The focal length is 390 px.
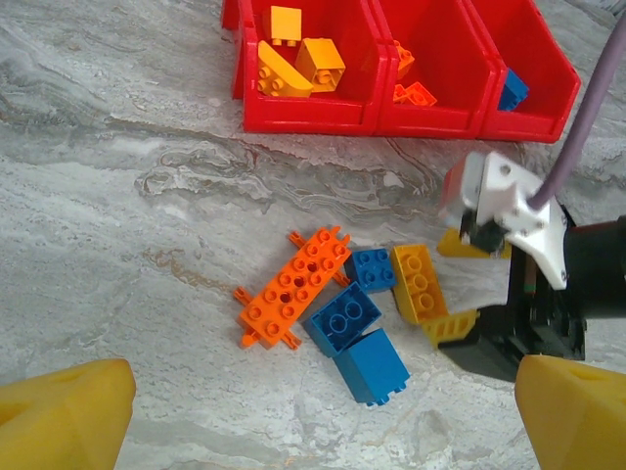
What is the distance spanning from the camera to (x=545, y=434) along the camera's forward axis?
0.270ft

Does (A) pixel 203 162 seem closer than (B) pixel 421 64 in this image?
Yes

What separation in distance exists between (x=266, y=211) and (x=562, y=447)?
0.858 ft

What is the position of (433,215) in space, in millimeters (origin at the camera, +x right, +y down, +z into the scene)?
(112, -19, 370)

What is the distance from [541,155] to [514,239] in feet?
1.089

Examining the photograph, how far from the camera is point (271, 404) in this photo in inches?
10.07

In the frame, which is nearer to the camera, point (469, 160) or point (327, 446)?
point (469, 160)

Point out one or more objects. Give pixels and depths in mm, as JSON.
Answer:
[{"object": "orange plate", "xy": [298, 286], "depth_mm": 282}, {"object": "yellow-orange brick", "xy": [419, 282], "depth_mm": 310}]

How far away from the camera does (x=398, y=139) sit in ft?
1.300

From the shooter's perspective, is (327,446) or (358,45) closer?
(327,446)

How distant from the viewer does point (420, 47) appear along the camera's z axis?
1.469 feet

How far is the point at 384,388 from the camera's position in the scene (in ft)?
0.832

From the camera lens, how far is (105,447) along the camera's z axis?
0.083 meters

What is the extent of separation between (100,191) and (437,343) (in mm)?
263

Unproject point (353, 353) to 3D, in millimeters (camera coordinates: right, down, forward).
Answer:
(24, 79, 258)

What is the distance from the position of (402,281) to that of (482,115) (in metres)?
0.200

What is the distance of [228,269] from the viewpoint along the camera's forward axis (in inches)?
11.18

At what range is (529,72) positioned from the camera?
454 mm
